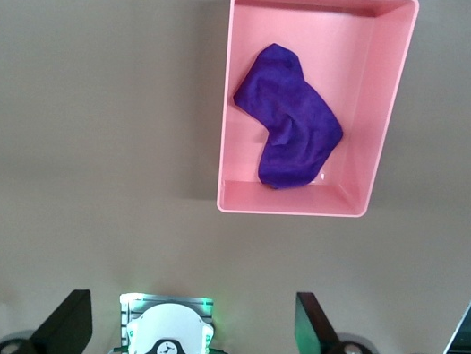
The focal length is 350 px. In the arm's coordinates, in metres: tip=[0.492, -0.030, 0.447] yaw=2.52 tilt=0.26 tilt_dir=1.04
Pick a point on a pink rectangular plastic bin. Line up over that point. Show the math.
Pink rectangular plastic bin: at (383, 116)
Going straight down, the gripper lands at: (203, 110)
Gap right in the image ≈ 0.261 m
Gap up in the image ≈ 0.005 m
Image right, in the arm's axes = (cos(yaw), sin(yaw)) = (cos(2.52), sin(2.52)) = (-0.813, 0.582)
Image up, in the arm's axes = (-sin(yaw), cos(yaw)) = (-0.582, -0.813)
Move = gap right · image right + gap up · image up = 0.261 · (-0.813, 0.582) + 0.005 · (-0.582, -0.813) = (-0.215, 0.148) m
New position = tip + move = (0.492, -0.030) + (-0.215, 0.148) = (0.277, 0.118) m
Length of the move = √((-0.215)² + 0.148²) = 0.261 m
Lined up already (within 0.02 m)? 0.261 ≥ 0.02, so no
